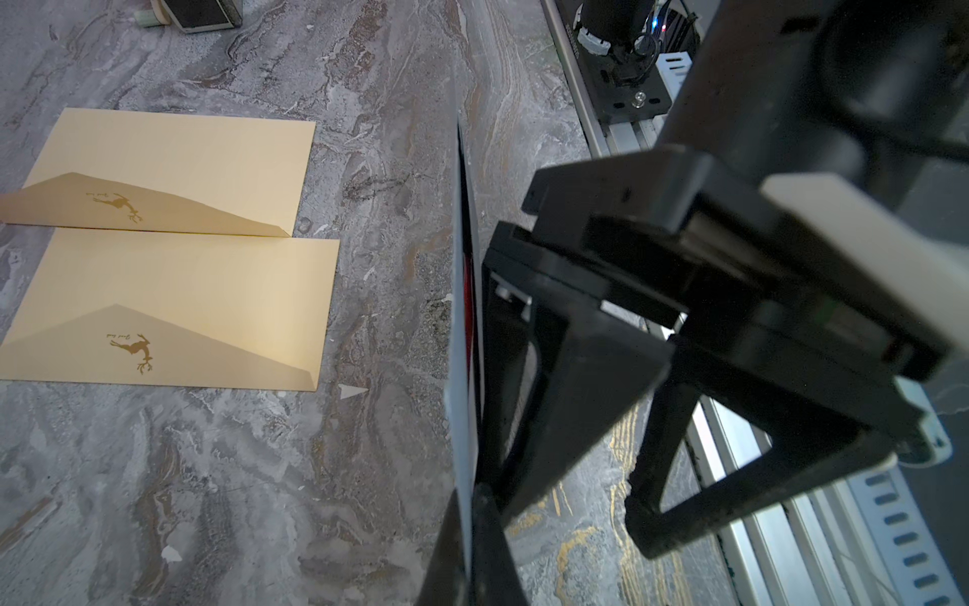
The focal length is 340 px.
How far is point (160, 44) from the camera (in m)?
0.32
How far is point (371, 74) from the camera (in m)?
0.32
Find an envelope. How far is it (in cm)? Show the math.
Pixel: (146, 308)
Edges: (165, 384), (172, 233)
Span in pixels = √((172 − 165)² + (384 − 233)²) = 151 px
True span ≈ 11.0 cm
Depth = focal length × true span / span in pixels = 340 × 11.0 / 151 = 24.8 cm
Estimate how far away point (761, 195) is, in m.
0.06
